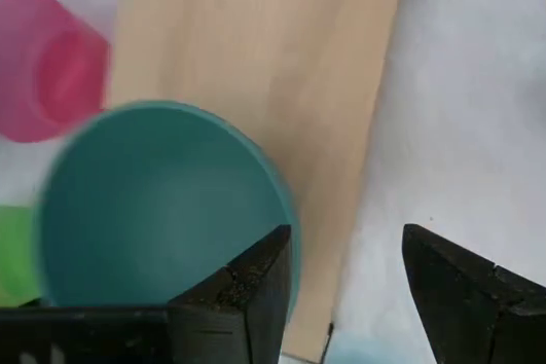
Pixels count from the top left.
1. If air were blown at the pink bowl @ [48, 51] from the outside inward toward the photo's middle, which way would the pink bowl @ [48, 51] be pushed, left or right?
right
2. Pushing the dark green bowl @ [167, 192] from its right side in the image, would it travel toward the edge or the middle of the photo?
the edge
3. To slide the pink bowl @ [48, 51] away from the centre of the photo, which side of it should I push, right or left?
right
